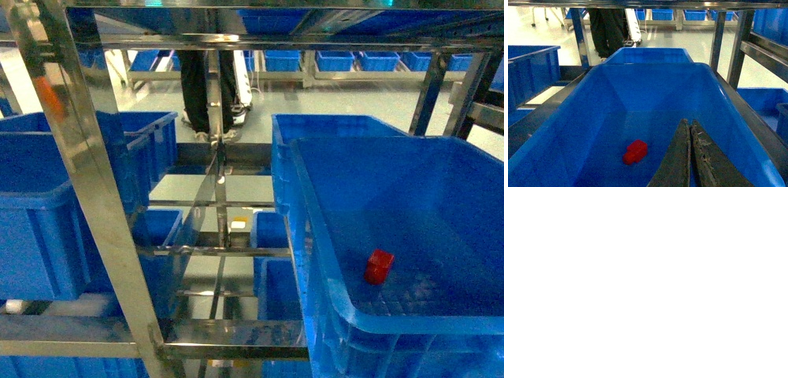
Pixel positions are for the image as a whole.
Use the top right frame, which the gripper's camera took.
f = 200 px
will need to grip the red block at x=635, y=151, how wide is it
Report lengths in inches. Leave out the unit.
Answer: 1.7
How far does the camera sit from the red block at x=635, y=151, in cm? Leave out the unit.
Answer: 45.1
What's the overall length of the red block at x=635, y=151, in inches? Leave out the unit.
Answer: 2.5
